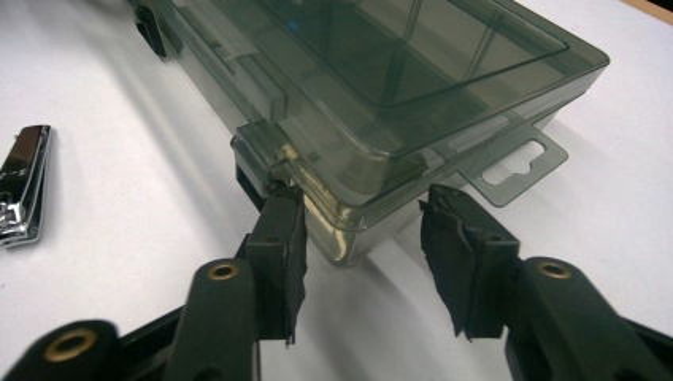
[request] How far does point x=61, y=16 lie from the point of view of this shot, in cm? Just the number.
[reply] 19.2
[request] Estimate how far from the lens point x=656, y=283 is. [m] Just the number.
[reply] 0.133
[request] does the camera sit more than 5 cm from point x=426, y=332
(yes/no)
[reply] Yes
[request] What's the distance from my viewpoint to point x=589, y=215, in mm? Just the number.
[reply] 150
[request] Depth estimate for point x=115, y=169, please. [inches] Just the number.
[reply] 5.4
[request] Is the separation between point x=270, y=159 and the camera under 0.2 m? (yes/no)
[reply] Yes
